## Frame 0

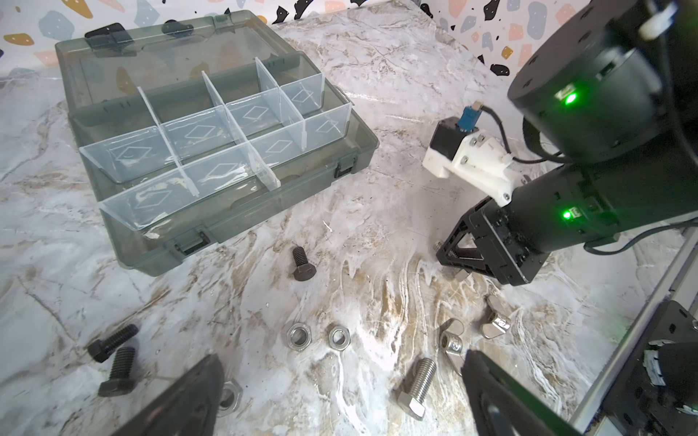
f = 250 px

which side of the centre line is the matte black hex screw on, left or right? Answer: left
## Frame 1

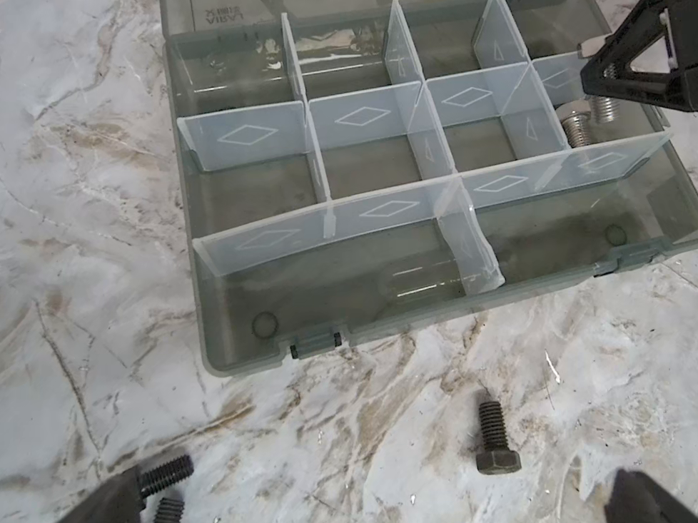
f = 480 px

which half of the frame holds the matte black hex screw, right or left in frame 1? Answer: right
